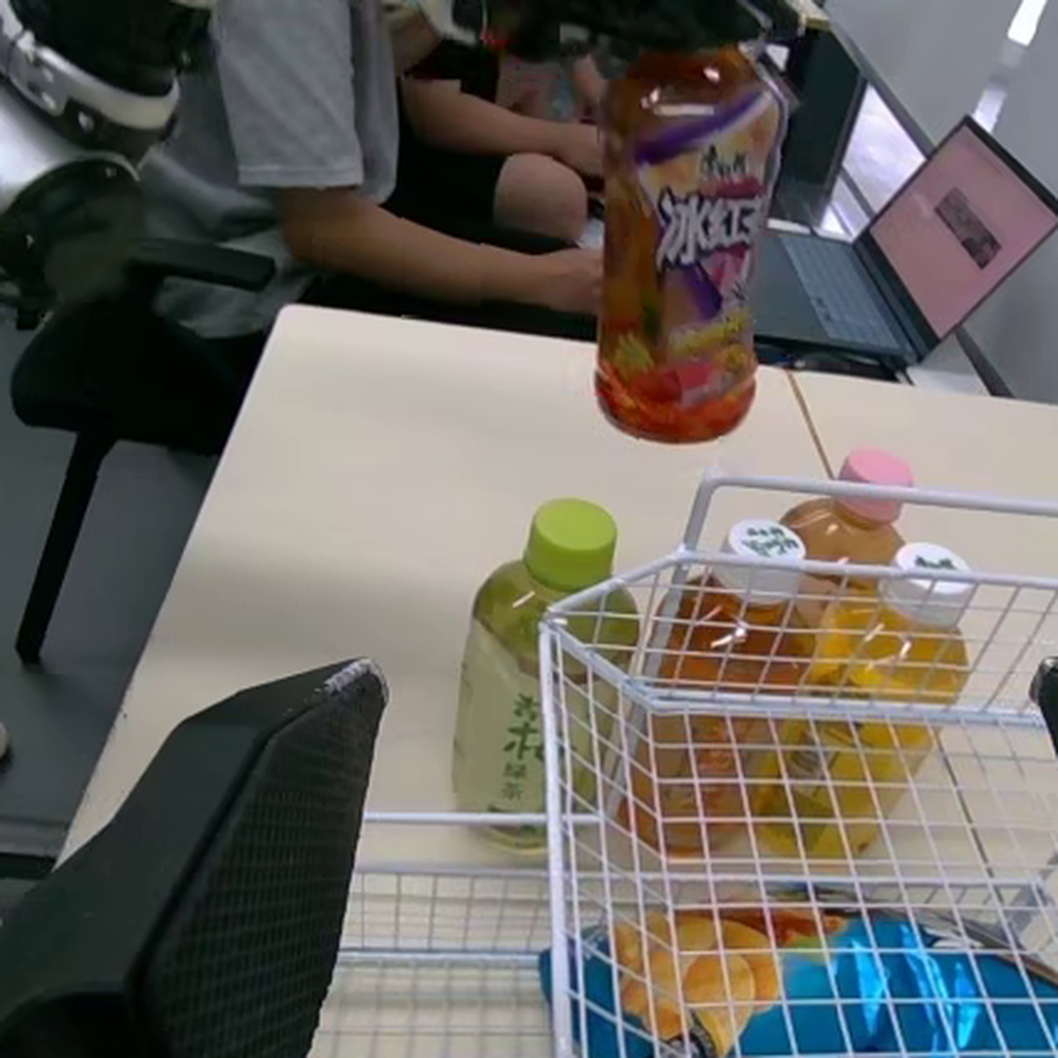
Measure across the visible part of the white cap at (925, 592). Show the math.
Real size ≈ 3.0 cm
Edges: (912, 619), (946, 550)
Size in pixels = √((946 - 912)² + (619 - 550)²) = 77 px
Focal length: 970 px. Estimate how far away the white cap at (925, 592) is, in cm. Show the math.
Depth = focal length × real size / size in pixels = 970 × 3.0 / 77 = 37.8 cm
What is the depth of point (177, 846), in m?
0.063
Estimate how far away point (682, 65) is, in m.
0.277
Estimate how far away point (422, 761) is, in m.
0.436
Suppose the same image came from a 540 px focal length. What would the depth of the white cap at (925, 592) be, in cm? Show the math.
Depth = focal length × real size / size in pixels = 540 × 3.0 / 77 = 21.0 cm
